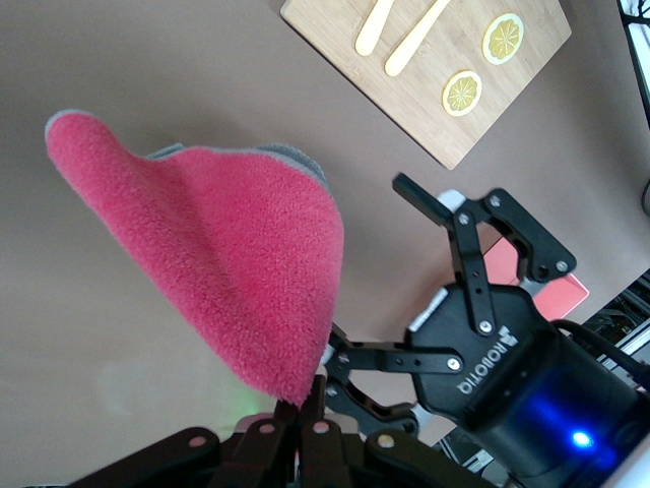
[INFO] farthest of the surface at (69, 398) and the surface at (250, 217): The surface at (69, 398)
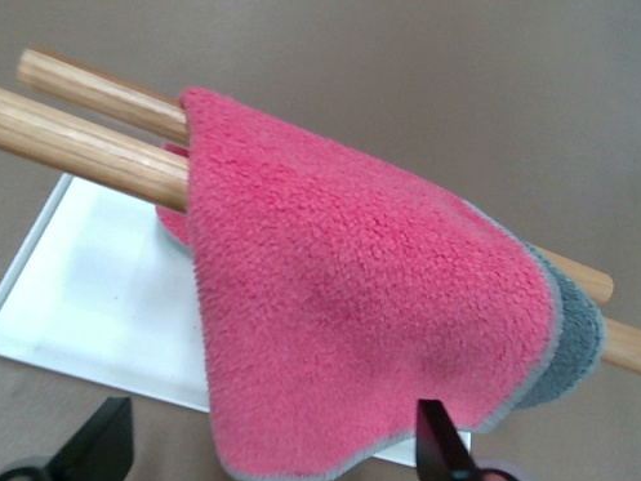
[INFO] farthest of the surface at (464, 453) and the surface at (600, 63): The surface at (600, 63)
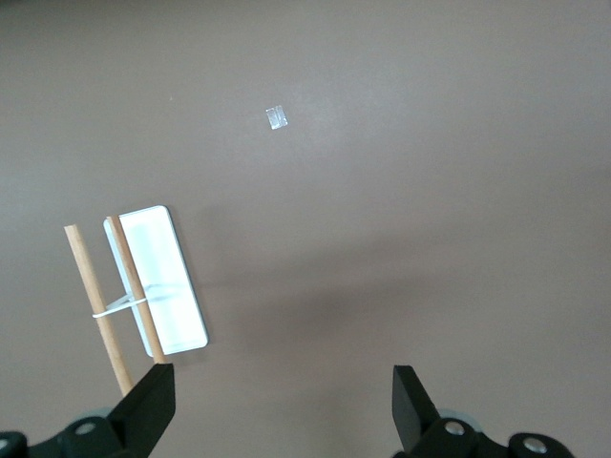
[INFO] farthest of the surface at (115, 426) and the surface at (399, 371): The surface at (399, 371)
